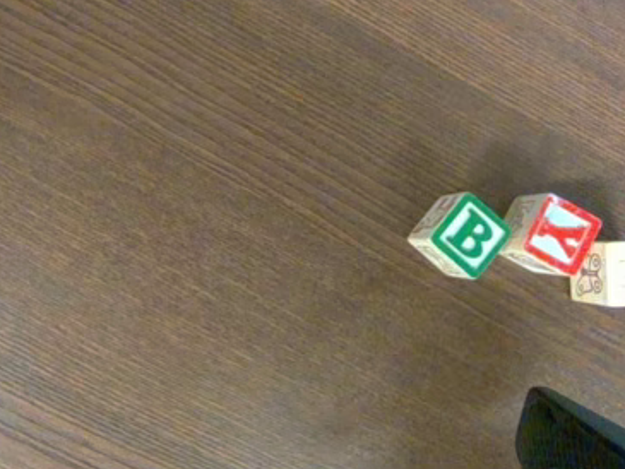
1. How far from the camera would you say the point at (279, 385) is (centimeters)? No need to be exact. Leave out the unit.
28
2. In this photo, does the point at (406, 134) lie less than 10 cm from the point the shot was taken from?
nope
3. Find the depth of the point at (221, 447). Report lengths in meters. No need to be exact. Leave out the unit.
0.28
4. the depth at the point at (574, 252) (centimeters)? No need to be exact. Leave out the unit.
27
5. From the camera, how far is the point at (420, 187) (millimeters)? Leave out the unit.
296
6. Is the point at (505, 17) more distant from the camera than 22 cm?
yep
